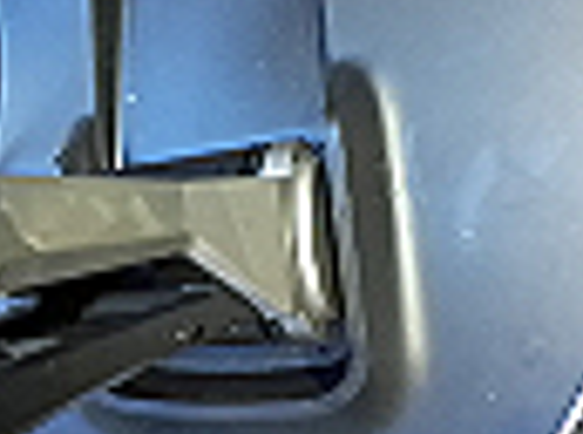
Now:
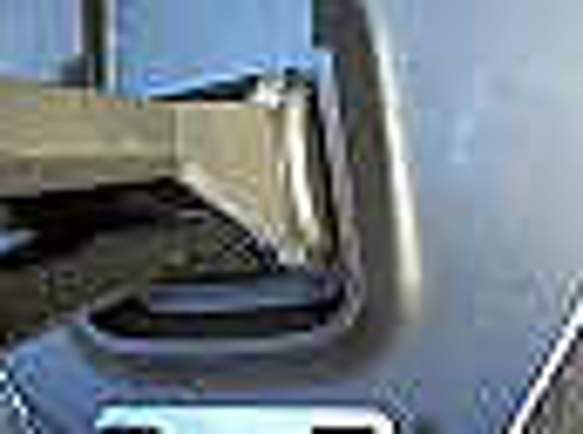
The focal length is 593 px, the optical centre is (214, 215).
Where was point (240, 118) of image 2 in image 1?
[247, 192]
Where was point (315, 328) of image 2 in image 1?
[320, 396]
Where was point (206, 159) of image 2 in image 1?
[213, 234]
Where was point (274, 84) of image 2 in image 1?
[281, 155]
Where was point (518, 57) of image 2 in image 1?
[525, 135]
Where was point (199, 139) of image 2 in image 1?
[206, 215]
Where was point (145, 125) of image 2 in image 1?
[153, 206]
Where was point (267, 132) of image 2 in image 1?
[274, 202]
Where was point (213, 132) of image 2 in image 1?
[219, 208]
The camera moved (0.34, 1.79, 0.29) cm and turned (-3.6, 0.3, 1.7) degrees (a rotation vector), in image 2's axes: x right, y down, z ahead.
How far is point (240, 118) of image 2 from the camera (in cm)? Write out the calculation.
In image 1: (247, 192)
Lens distortion: small
Corrected for the turn = (247, 192) rotated by (3.6, -0.3, -1.7) degrees = (243, 154)
Parallax in y = 154 - 118 = 36 px
Pixels from centre = 154 - 215 = -61 px
Depth = (focal length * move down - pixels from centre * move ahead) / parallax = (593 * 1.79 - (-61) * 0.29) / 36 = (1061.47 - (-17.69)) / 36 = 1079.16 / 36 = 30.0 cm
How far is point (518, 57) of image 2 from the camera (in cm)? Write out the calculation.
In image 1: (525, 135)
Lens distortion: small
Corrected for the turn = (525, 135) rotated by (3.6, -0.3, -1.7) degrees = (521, 88)
Parallax in y = 88 - 57 = 31 px
Pixels from centre = 88 - 215 = -127 px
Depth = (focal length * move down - pixels from centre * move ahead) / parallax = (593 * 1.79 - (-127) * 0.29) / 31 = (1061.47 - (-36.83)) / 31 = 1098.3 / 31 = 35.4 cm
